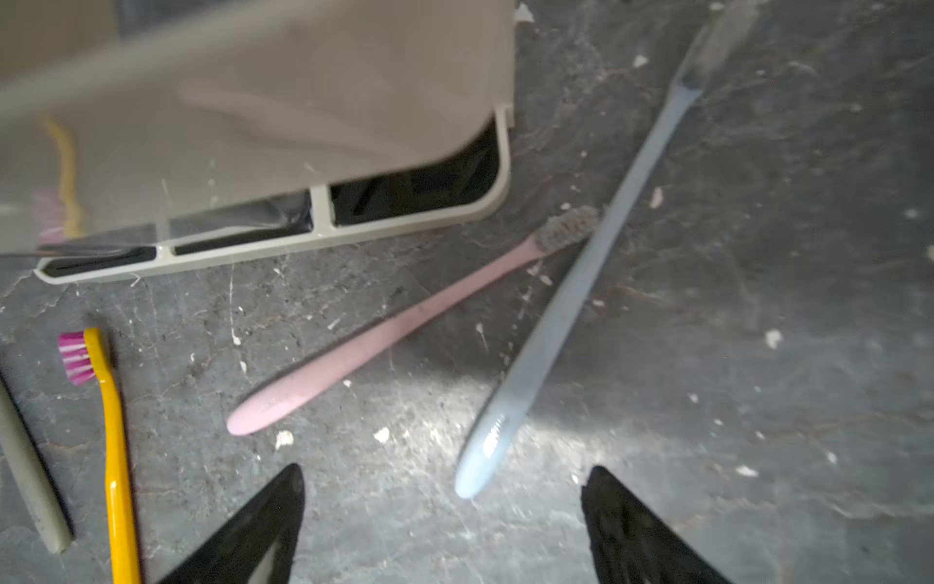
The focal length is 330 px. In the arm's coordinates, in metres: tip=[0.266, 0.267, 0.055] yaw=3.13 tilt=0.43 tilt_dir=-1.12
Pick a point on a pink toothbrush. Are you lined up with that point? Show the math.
Pink toothbrush: at (383, 334)
Spot straight below the gripper: (473, 410)
Gap right in the image ≈ -0.040 m
Gap up in the image ≈ 0.030 m
Image right, in the arm's axes = (cos(yaw), sin(yaw)) = (cos(3.13), sin(3.13)) = (-1.000, 0.012)
Image up, in the arm's axes = (-sin(yaw), cos(yaw)) = (-0.012, -1.000)
Move = gap right × image right + gap up × image up = -0.040 × (-1.000, 0.012) + 0.030 × (-0.012, -1.000) = (0.040, -0.030) m
Goal = tip + move = (0.266, 0.267) + (0.040, -0.030) = (0.306, 0.237) m
Distance to move = √(0.040² + (-0.030)²) = 0.050 m
Lined up (within 0.02 m)? 0.050 ≥ 0.02, so no
